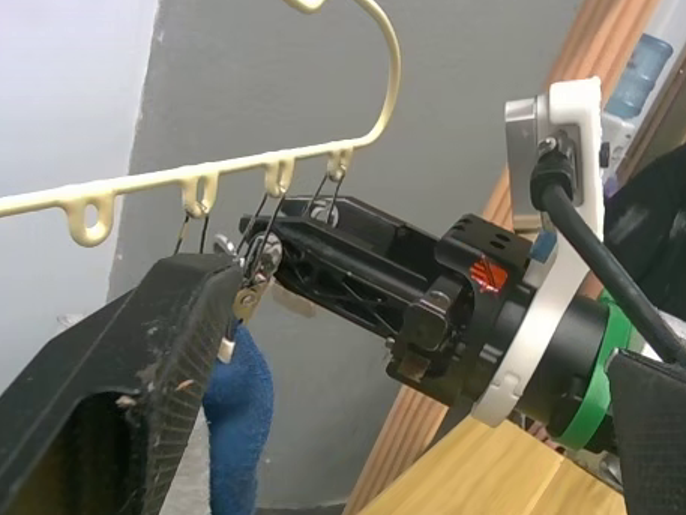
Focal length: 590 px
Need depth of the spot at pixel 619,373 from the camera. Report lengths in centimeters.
approximately 10.2 centimeters
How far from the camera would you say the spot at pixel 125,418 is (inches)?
approximately 2.6 inches
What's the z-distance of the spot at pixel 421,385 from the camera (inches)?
approximately 7.4 inches
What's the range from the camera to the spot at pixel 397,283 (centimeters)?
approximately 18.4 centimeters
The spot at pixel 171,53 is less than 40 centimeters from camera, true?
no
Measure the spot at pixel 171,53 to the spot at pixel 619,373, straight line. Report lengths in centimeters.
approximately 74.0 centimeters
